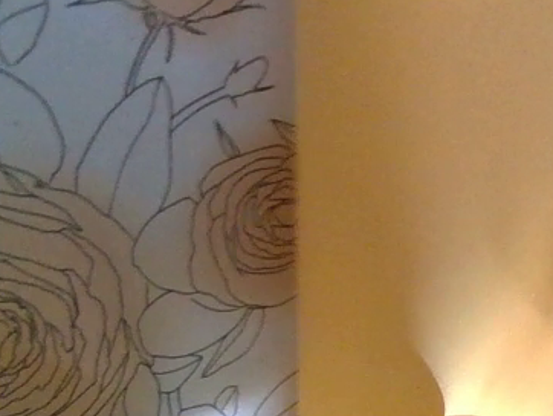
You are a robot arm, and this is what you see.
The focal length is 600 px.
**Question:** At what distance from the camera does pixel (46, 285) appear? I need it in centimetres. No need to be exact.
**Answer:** roughly 8 centimetres

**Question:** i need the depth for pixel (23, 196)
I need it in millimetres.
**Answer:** roughly 77 millimetres

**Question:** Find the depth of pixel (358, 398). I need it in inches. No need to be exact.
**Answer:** roughly 4 inches

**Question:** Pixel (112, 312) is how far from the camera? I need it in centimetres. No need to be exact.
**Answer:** roughly 9 centimetres

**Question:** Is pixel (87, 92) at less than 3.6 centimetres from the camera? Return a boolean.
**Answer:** false

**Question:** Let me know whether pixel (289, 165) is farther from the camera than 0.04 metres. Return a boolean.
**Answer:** true

